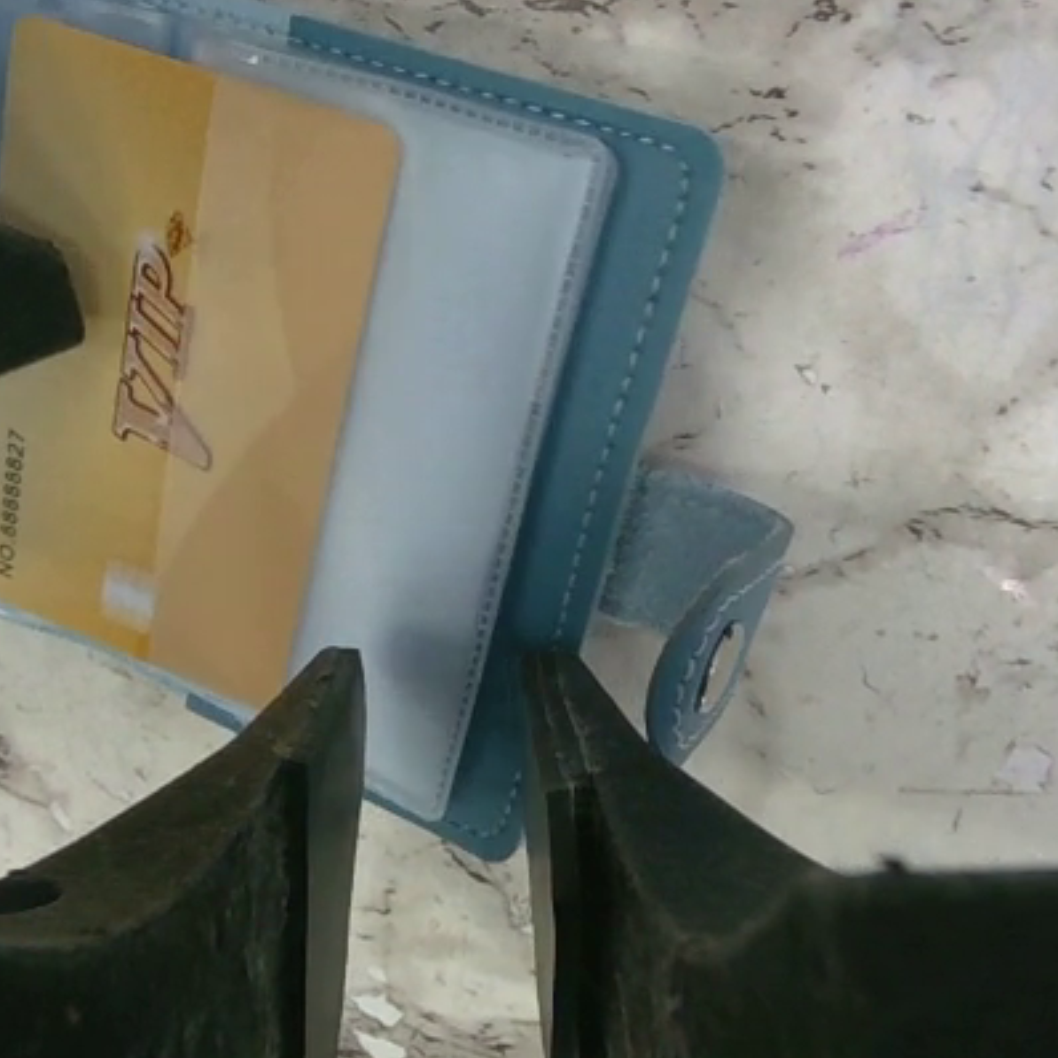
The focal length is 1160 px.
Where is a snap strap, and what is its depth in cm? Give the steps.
Location: (705, 604)
Opposite edges: (646, 693), (722, 486)
Span in the image = sqrt((722 - 646)^2 + (693 - 486)^2) = 221 px
Physical span ≈ 2.9 cm
Distance from the camera = focal length * physical span / span in the image = 1160 * 2.9 / 221 = 15.2 cm
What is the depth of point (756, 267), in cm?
14.6
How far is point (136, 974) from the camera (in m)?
0.054
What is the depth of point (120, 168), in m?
0.146
